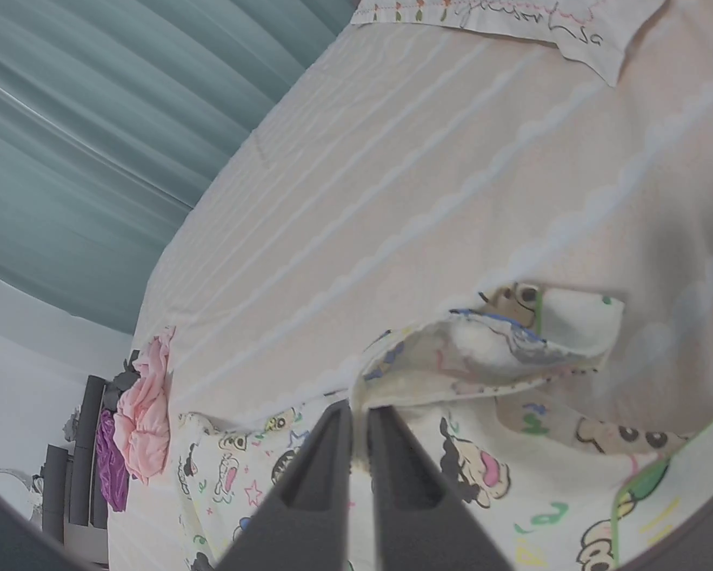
### From where this photo was taken, how far away is the spot at (544, 284)?
137 mm

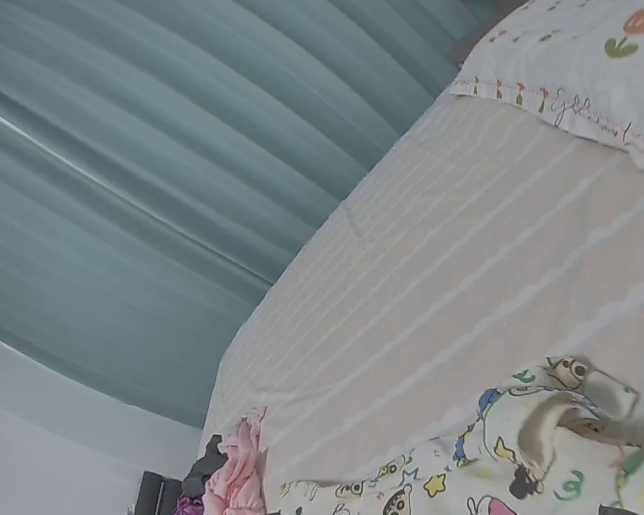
### From where this photo was taken, how far away is the spot at (474, 308)?
328 mm

